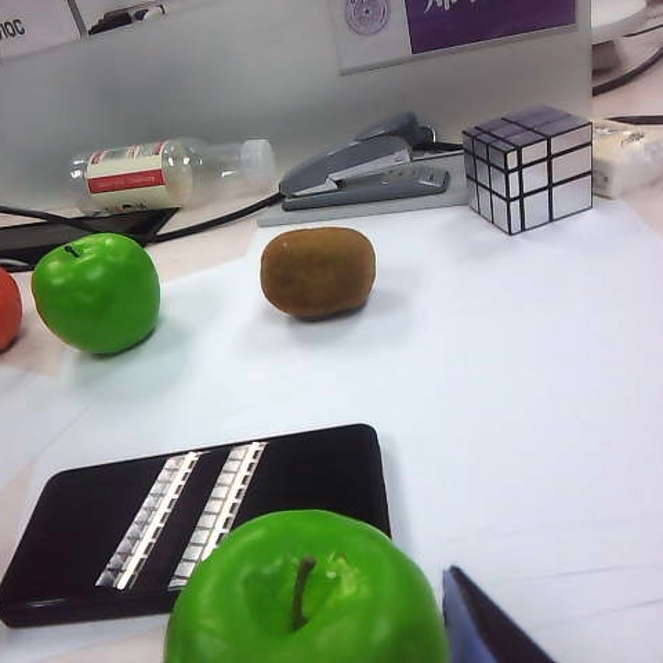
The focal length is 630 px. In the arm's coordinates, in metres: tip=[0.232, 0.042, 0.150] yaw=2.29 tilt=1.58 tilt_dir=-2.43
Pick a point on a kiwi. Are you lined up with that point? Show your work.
Kiwi: pixel (316, 270)
Spot straight below the gripper: below the image
Gap right in the image ≈ 0.017 m
Gap up in the image ≈ 0.265 m
Image right, in the arm's axes = (cos(yaw), sin(yaw)) = (cos(2.29), sin(2.29)) = (-0.659, 0.752)
Image up, in the arm's axes = (-sin(yaw), cos(yaw)) = (-0.752, -0.659)
Move = gap right × image right + gap up × image up = 0.017 × (-0.659, 0.752) + 0.265 × (-0.752, -0.659) = (-0.210, -0.162) m
Goal = tip + move = (0.232, 0.042) + (-0.210, -0.162) = (0.022, -0.120) m
Length of the move = √((-0.210)² + (-0.162)²) = 0.265 m
Lined up (within 0.02 m)? 0.265 ≥ 0.02, so no
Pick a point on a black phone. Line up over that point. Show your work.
Black phone: pixel (116, 537)
Spot straight below the gripper: below the image
Gap right in the image ≈ -0.090 m
Gap up in the image ≈ 0.125 m
Image right, in the arm's axes = (cos(yaw), sin(yaw)) = (cos(2.29), sin(2.29)) = (-0.659, 0.752)
Image up, in the arm's axes = (-sin(yaw), cos(yaw)) = (-0.752, -0.659)
Move = gap right × image right + gap up × image up = -0.090 × (-0.659, 0.752) + 0.125 × (-0.752, -0.659) = (-0.035, -0.150) m
Goal = tip + move = (0.232, 0.042) + (-0.035, -0.150) = (0.197, -0.108) m
Length of the move = √((-0.035)² + (-0.150)²) = 0.154 m
Lined up before moving (within 0.02 m)? 0.154 ≥ 0.02, so no
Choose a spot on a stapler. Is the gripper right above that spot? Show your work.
Stapler: pixel (372, 169)
Spot straight below the gripper: below the image
Gap right in the image ≈ 0.071 m
Gap up in the image ≈ 0.426 m
Image right, in the arm's axes = (cos(yaw), sin(yaw)) = (cos(2.29), sin(2.29)) = (-0.659, 0.752)
Image up, in the arm's axes = (-sin(yaw), cos(yaw)) = (-0.752, -0.659)
Move = gap right × image right + gap up × image up = 0.071 × (-0.659, 0.752) + 0.426 × (-0.752, -0.659) = (-0.367, -0.227) m
Goal = tip + move = (0.232, 0.042) + (-0.367, -0.227) = (-0.135, -0.185) m
Length of the move = √((-0.367)² + (-0.227)²) = 0.432 m
Lined up (within 0.02 m)? 0.432 ≥ 0.02, so no
